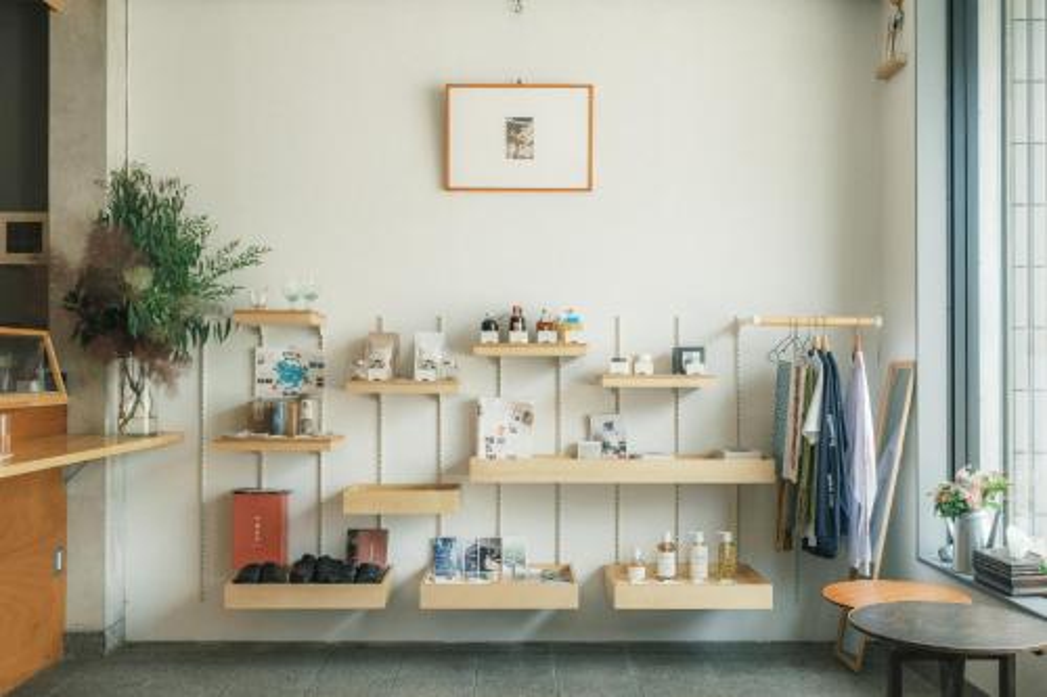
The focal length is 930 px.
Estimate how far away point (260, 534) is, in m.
4.535
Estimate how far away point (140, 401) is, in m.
4.523
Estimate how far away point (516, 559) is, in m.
4.594
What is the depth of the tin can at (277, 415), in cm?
446.5
